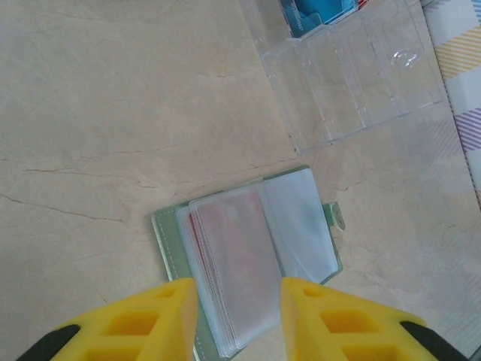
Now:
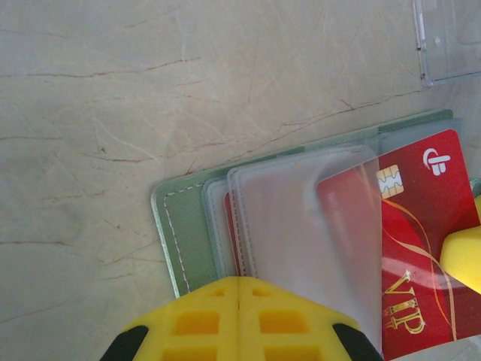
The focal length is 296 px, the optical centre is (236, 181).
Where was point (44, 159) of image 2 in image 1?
[116, 184]
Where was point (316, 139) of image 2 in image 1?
[237, 181]
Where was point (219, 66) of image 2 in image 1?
[186, 148]
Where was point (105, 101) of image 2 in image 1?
[140, 162]
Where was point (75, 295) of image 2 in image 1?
[125, 247]
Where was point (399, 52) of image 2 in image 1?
[277, 140]
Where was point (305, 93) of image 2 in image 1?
[229, 159]
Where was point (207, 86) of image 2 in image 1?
[182, 156]
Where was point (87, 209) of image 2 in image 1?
[132, 207]
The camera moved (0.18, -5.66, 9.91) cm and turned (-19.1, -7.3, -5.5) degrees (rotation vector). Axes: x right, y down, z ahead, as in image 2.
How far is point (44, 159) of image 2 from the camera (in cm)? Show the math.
Match in image 1: (116, 184)
Lens distortion: small
With the camera's turn undone = (116, 184) rotated by (19.1, 7.3, 5.5) degrees = (158, 74)
Parallax in x = 158 - 44 = 114 px
Pixels from centre = 158 - 236 = -78 px
Depth = (focal length * move right - pixels from centre * move ahead) / parallax = (296 * 0.18 - (-78) * 9.91) / 114 = (53.28 - (-772.98)) / 114 = 826.26 / 114 = 7.2 cm
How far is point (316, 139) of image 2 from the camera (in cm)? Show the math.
Match in image 1: (237, 181)
Lens distortion: small
With the camera's turn undone = (237, 181) rotated by (19.1, 7.3, 5.5) degrees = (281, 80)
Parallax in y = 80 - 139 = -59 px
Pixels from centre = 80 - 181 = -101 px
Depth = (focal length * move down - pixels from centre * move ahead) / parallax = (296 * (-5.66) - (-101) * 9.91) / (-59) = (-1675.36 - (-1000.91)) / (-59) = -674.45 / (-59) = 11.4 cm
